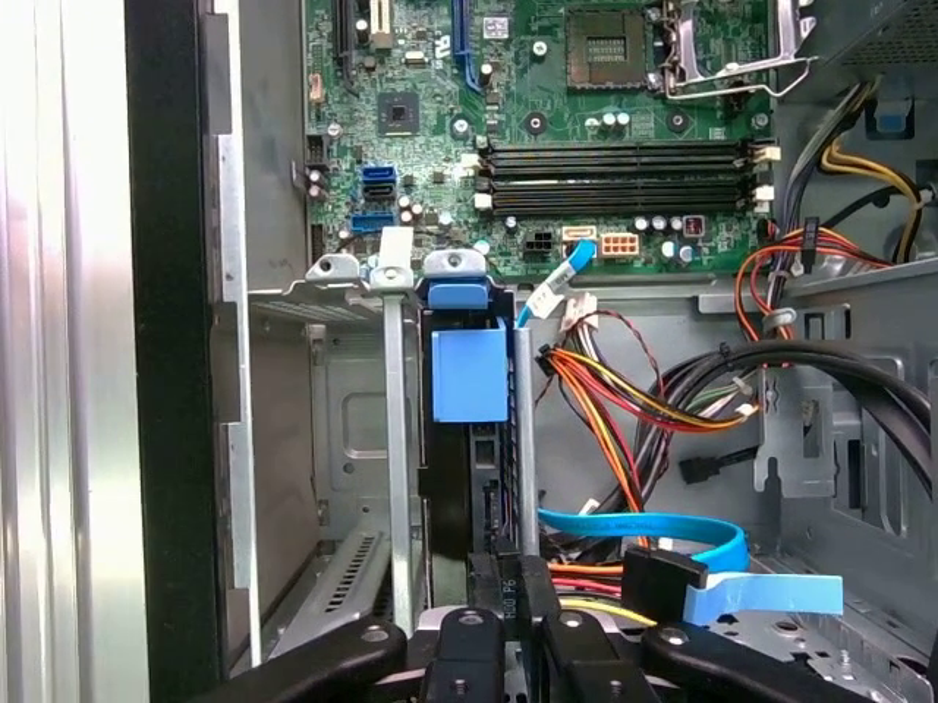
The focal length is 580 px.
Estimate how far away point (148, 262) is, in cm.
14.6
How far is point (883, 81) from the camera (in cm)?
28.8
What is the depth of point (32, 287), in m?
0.318
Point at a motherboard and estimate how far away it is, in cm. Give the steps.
Location: (513, 131)
Opposite edges: (307, 141), (770, 141)
Span in pixels = 770 - 307 = 463 px
Real span ~ 23.4 cm
Depth = focal length * real span / span in pixels = 580 * 23.4 / 463 = 29.3 cm
